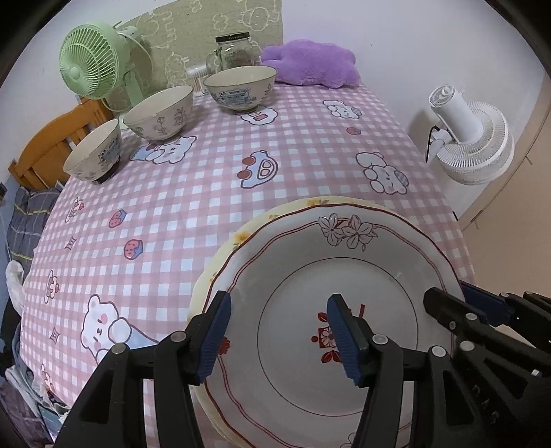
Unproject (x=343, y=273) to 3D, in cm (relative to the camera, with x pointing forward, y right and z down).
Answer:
(14.1, 4.8, 3.4)

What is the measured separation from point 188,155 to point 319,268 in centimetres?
24.4

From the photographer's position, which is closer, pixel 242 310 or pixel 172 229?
pixel 242 310

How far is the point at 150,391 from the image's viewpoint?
0.118 metres

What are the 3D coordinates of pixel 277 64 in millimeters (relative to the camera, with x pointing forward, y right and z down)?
(377, 3, -356)

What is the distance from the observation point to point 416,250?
0.125 meters

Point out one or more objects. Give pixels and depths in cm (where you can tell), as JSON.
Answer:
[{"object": "yellow plate", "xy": [241, 238], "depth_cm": 14.2}, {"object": "table", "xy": [213, 193], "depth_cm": 23.3}, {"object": "white plate", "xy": [298, 299], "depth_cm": 13.4}, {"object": "large bowl", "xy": [241, 87], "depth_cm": 26.6}, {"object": "small bowl", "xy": [93, 155]}]

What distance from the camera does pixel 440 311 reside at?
0.288 feet

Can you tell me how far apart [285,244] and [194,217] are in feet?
0.398

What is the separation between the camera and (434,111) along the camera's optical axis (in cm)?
37.3

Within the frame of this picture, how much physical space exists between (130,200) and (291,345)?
0.862 feet

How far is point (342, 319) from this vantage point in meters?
0.083

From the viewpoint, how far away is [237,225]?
0.207 meters

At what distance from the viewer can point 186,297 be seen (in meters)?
0.169

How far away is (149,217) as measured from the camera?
0.221 metres

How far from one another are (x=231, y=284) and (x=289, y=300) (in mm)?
40

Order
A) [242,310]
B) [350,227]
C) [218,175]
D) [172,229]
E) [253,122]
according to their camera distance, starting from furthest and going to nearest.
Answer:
[253,122] → [218,175] → [172,229] → [350,227] → [242,310]
